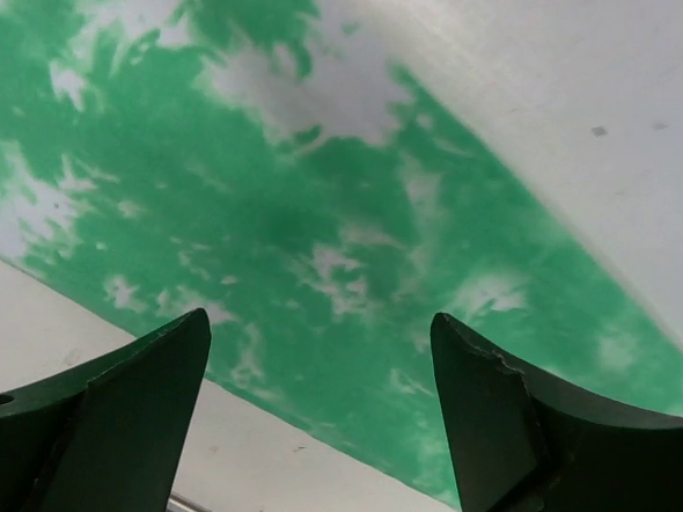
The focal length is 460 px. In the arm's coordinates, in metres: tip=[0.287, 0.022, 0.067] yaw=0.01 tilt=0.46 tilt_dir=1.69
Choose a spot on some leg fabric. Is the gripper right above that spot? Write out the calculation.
Leg fabric: at (314, 220)
Spot straight below the gripper: (331, 257)
Offset right in the picture ≈ -0.008 m
Offset up in the picture ≈ 0.017 m
Picture right, in the arm's axes = (cos(yaw), sin(yaw)) = (cos(0.01), sin(0.01)) = (1.000, 0.010)
Picture up, in the arm's axes = (-sin(yaw), cos(yaw)) = (-0.010, 1.000)
Move = offset right × picture right + offset up × picture up = -0.008 × (1.000, 0.010) + 0.017 × (-0.010, 1.000) = (-0.008, 0.017) m
Target = tip + move = (0.287, 0.022) + (-0.008, 0.017) = (0.279, 0.039) m
Length of the move = √((-0.008)² + 0.017²) = 0.019 m
Lined up (within 0.02 m)? 0.019 < 0.02, so yes
